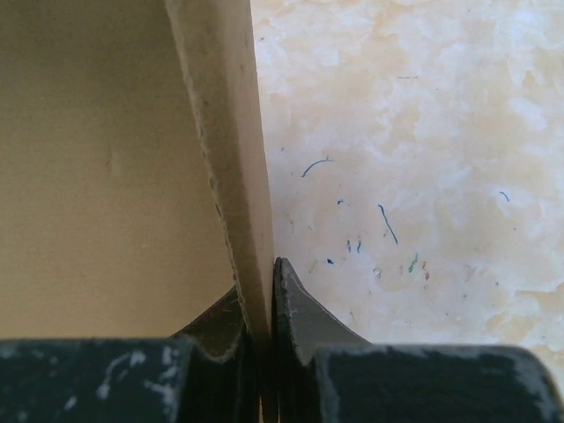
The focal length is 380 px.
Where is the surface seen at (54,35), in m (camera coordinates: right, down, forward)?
(-0.067, -0.051, 0.110)

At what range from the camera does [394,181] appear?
221mm

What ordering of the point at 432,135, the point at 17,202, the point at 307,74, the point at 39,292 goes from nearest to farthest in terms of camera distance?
the point at 17,202
the point at 39,292
the point at 432,135
the point at 307,74

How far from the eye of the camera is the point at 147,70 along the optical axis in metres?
0.115

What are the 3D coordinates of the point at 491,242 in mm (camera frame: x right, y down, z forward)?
(112, 17, 202)

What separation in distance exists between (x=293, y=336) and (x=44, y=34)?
110mm

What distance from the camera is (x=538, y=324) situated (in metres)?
0.186

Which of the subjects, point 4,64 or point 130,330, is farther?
point 130,330

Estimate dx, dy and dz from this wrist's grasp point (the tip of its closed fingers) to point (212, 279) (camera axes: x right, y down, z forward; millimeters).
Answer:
(-24, 7, 8)

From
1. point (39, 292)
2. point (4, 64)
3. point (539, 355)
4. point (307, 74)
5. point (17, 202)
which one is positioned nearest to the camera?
point (4, 64)

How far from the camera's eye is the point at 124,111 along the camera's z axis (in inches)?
4.77

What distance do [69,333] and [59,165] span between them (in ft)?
0.277

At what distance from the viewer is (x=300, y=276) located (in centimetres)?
20.9

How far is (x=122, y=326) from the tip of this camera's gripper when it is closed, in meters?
0.076

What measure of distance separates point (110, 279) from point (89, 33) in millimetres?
93

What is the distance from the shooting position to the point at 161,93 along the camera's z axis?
0.389ft

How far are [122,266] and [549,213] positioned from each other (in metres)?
0.216

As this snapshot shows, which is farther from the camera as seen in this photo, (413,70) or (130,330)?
(413,70)

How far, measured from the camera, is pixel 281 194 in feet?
0.744

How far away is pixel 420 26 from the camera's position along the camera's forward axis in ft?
0.843

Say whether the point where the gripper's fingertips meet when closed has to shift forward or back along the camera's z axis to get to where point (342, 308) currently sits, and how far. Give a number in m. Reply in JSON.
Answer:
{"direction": "forward", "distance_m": 0.051}

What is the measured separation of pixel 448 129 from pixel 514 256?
3.21 inches

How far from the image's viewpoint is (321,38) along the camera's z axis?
26.4cm

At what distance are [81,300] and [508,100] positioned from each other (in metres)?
0.256

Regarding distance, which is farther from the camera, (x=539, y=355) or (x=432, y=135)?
(x=432, y=135)

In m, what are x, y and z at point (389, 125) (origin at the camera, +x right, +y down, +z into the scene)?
(0.066, -0.053, 0.234)

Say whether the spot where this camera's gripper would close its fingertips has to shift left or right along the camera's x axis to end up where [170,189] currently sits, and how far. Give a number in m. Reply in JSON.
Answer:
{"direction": "left", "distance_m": 0.035}
